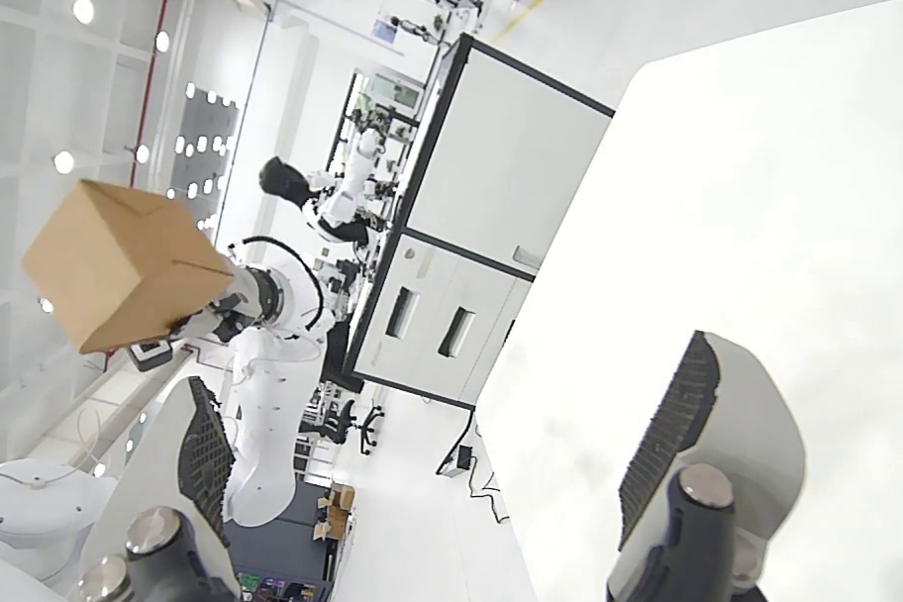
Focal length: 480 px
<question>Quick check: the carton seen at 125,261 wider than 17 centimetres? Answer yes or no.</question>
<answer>No</answer>
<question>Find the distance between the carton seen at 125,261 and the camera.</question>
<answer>28.4 centimetres</answer>
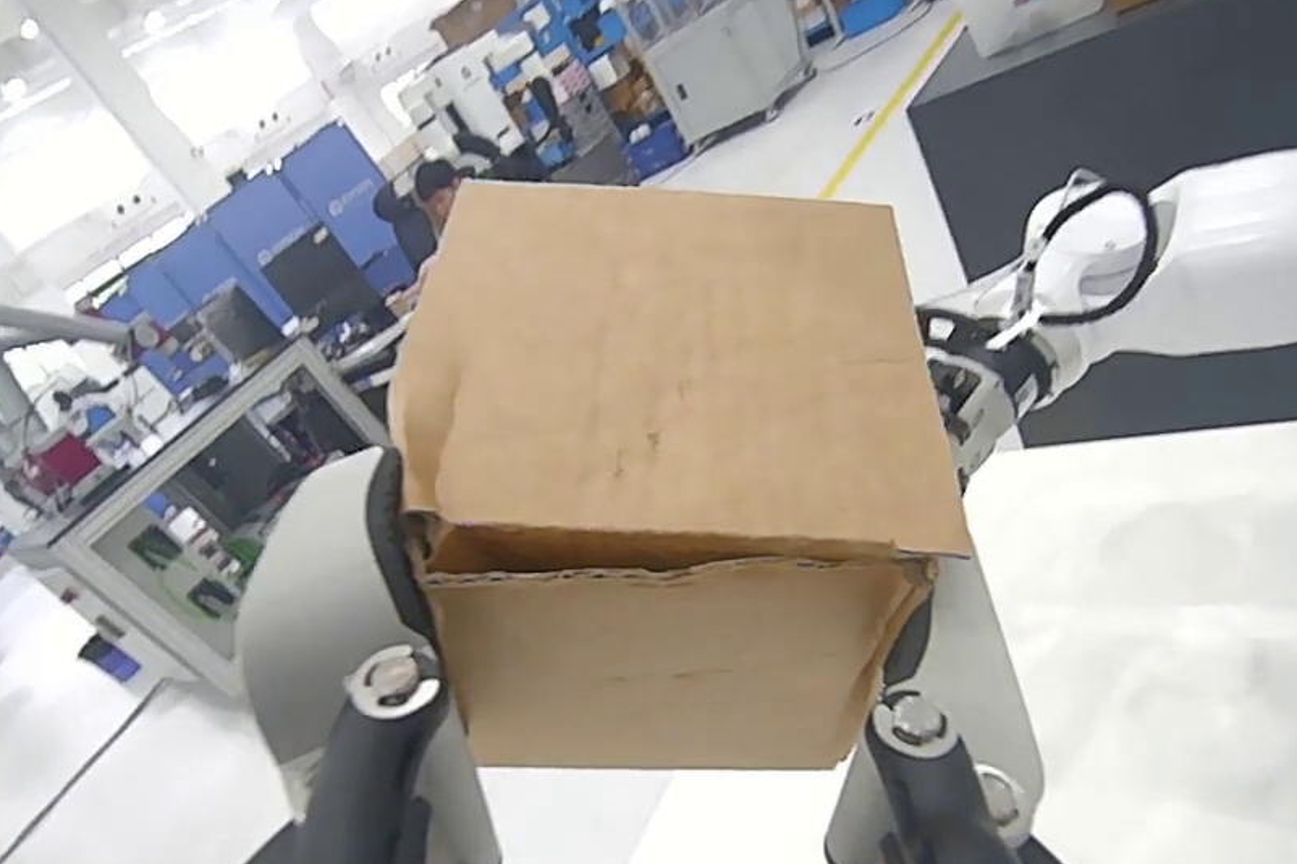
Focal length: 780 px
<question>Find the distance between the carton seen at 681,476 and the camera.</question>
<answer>10.4 centimetres</answer>
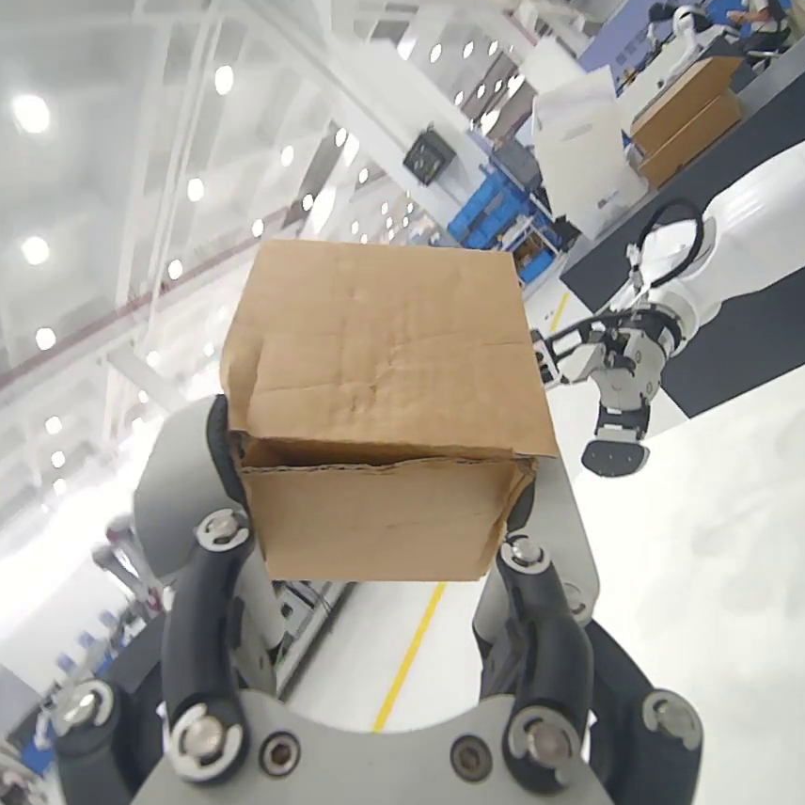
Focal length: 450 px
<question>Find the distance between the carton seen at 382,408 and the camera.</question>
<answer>10.2 centimetres</answer>
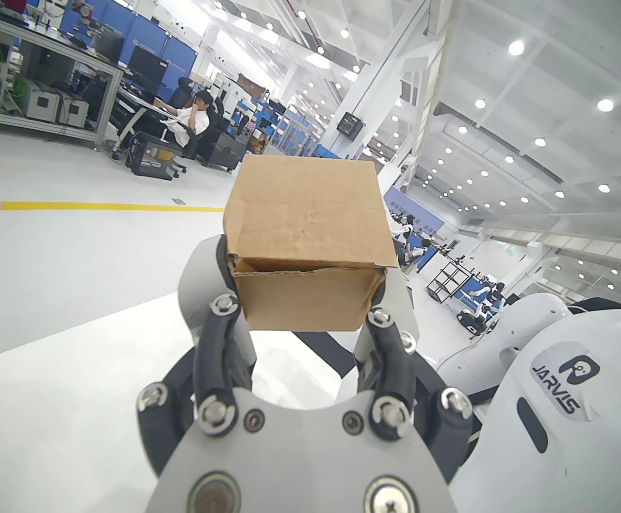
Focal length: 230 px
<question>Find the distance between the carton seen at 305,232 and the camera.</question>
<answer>10.3 centimetres</answer>
